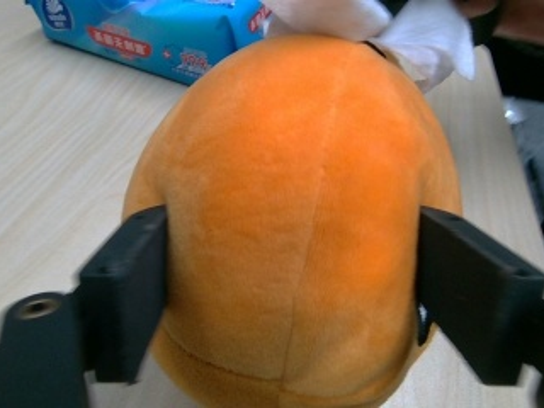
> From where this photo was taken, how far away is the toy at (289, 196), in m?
The toy at (289, 196) sits about 0.076 m away.
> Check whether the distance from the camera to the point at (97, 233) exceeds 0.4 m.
no
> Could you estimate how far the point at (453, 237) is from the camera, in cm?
7.9 cm or so.
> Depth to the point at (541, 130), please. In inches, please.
57.2 in from the camera.
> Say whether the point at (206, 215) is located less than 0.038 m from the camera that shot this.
no
